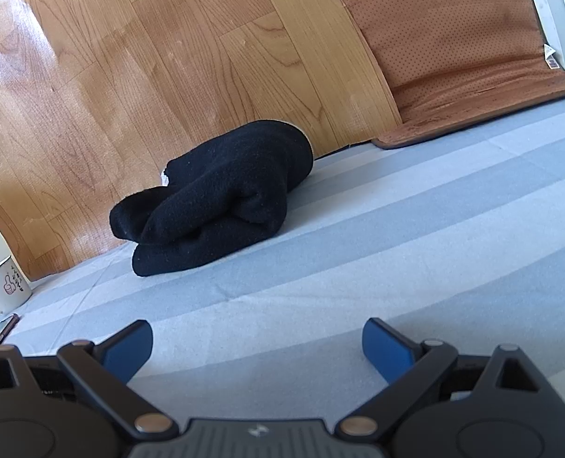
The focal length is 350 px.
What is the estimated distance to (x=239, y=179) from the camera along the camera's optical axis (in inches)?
9.89

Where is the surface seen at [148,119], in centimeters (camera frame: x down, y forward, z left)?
(-13.9, 39.7, 16.4)

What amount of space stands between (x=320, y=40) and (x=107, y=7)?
0.918ft

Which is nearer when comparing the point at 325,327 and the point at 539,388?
the point at 539,388

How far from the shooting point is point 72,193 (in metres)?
0.437

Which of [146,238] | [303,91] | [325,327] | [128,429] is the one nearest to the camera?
[128,429]

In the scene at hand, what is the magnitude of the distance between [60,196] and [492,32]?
2.055 feet

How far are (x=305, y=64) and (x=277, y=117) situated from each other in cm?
6.9

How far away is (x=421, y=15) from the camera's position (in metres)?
0.323

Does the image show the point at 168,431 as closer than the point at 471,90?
Yes

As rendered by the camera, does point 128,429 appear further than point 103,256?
No

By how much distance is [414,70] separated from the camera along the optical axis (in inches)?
13.55

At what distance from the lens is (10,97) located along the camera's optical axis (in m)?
0.395

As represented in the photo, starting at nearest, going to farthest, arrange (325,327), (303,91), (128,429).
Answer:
(128,429) < (325,327) < (303,91)

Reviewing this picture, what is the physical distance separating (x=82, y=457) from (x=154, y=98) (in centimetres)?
41.9

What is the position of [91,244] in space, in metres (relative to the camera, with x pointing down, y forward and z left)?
(0.020, 0.461, 0.282)

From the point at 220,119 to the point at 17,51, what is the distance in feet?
1.210

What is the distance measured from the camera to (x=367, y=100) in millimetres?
361

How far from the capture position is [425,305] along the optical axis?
0.493 ft

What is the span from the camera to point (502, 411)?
0.052 m

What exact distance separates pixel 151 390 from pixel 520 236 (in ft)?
0.719

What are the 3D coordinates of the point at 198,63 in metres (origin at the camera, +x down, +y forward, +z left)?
(-0.196, 0.370, 0.096)

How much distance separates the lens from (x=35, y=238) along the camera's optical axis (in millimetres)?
467
